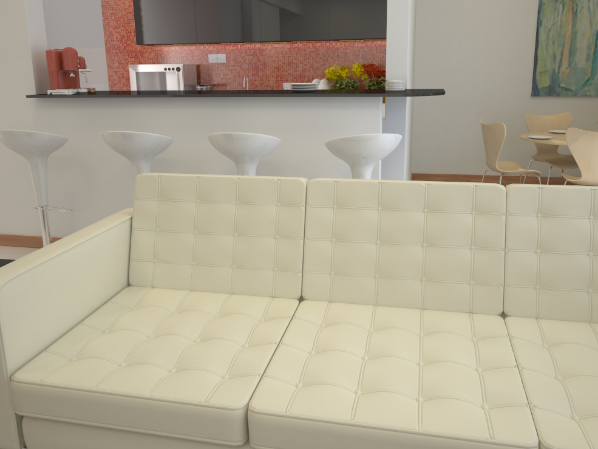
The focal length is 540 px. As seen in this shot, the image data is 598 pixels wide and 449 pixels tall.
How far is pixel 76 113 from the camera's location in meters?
3.94

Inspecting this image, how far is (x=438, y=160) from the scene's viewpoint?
6480 mm

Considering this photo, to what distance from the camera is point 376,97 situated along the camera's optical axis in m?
3.43

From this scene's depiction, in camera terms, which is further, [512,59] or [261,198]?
[512,59]

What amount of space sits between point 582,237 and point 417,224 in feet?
1.96

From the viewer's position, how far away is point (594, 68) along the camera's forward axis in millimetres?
5802

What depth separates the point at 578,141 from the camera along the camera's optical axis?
4115 millimetres

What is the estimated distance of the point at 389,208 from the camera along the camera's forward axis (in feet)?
7.06

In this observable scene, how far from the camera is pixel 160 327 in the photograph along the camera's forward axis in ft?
6.69

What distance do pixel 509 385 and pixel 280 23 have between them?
5350 millimetres

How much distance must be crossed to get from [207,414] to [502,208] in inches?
50.8

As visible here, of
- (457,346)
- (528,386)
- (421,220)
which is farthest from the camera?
(421,220)

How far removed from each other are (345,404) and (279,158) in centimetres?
235

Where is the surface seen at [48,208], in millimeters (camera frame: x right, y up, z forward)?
(-1957, 130, 4223)

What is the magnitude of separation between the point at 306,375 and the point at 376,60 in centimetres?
528

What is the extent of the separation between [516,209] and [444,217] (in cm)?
27

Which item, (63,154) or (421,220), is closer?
(421,220)

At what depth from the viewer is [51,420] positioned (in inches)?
69.1

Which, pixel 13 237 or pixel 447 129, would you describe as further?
pixel 447 129

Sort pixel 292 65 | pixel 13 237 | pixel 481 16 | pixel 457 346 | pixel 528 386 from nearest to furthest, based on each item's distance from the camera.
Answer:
1. pixel 528 386
2. pixel 457 346
3. pixel 13 237
4. pixel 481 16
5. pixel 292 65

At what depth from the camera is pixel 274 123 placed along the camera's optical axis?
3624mm

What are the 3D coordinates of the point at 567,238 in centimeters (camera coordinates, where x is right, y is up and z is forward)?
(100, -5, 200)

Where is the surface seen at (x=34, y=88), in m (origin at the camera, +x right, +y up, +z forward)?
(-1.97, 1.01, 3.97)
